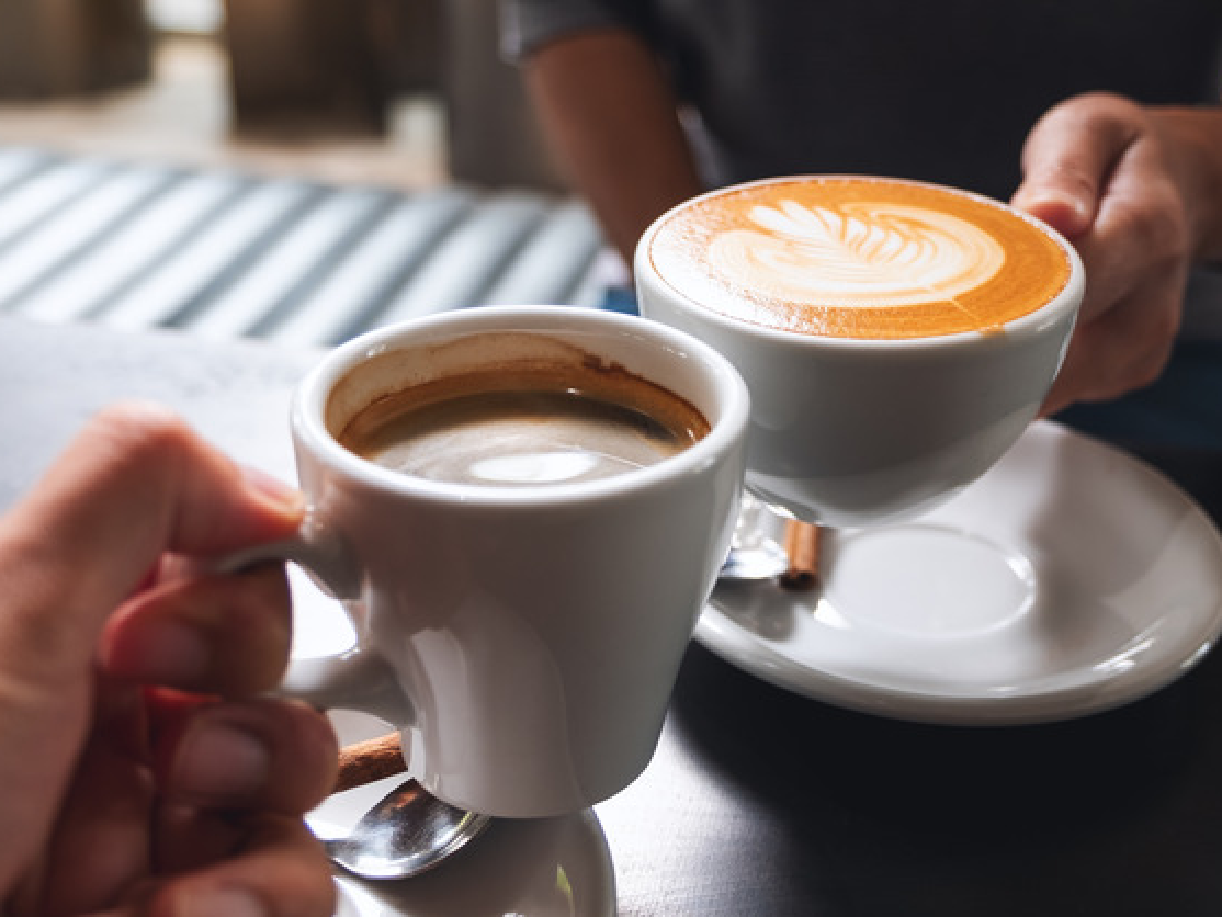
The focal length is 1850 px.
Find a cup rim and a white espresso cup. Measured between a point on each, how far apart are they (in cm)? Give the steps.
Cup rim: pixel (521, 323), depth: about 35.5 cm
White espresso cup: pixel (514, 549), depth: about 30.0 cm
Gap across the image: about 4.2 cm
Depth gap = 35.5 - 30.0 = 5.5 cm
Total distance = sqrt(gap across the image^2 + depth gap^2) = sqrt(4.2^2 + 5.5^2) = 6.9 cm
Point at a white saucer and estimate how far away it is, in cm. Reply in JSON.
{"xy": [999, 597], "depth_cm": 47.1}
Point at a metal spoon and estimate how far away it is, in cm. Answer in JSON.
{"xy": [404, 834], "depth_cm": 35.4}
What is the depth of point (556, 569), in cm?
30.4
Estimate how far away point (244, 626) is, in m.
0.308
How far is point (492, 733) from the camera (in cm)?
32.9
